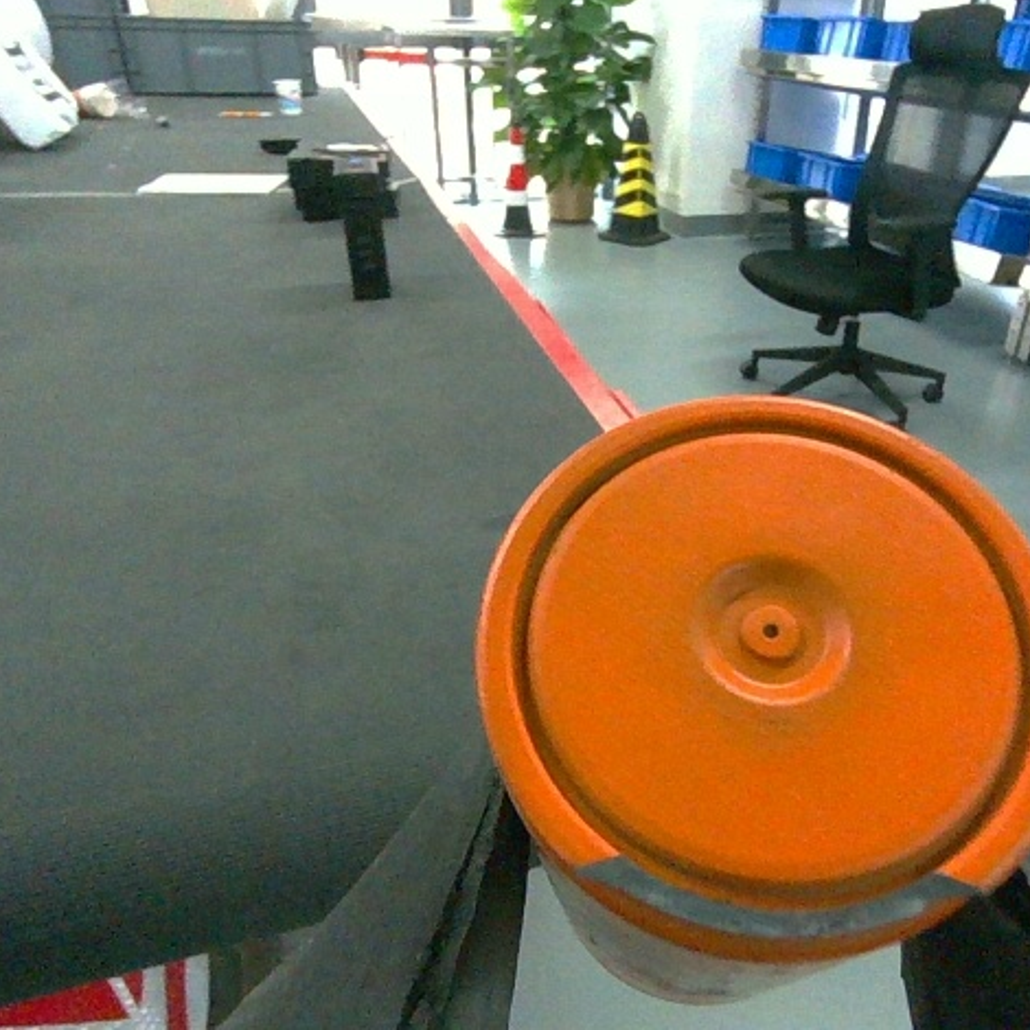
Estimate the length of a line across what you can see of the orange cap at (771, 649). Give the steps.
Actual size: about 4.2 cm
Opposite edges: (730, 399), (822, 952)
Apparent size = sqrt((822 - 730)^2 + (952 - 399)^2) = 561 px
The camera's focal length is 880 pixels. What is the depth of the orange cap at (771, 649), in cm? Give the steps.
Depth = focal length * actual size / apparent size = 880 * 4.2 / 561 = 6.6 cm
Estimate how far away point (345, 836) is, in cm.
37.9
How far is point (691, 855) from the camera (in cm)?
6.1
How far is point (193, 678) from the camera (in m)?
0.430
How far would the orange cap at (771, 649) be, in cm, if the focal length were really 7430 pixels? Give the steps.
Depth = focal length * actual size / apparent size = 7430 * 4.2 / 561 = 55.6 cm
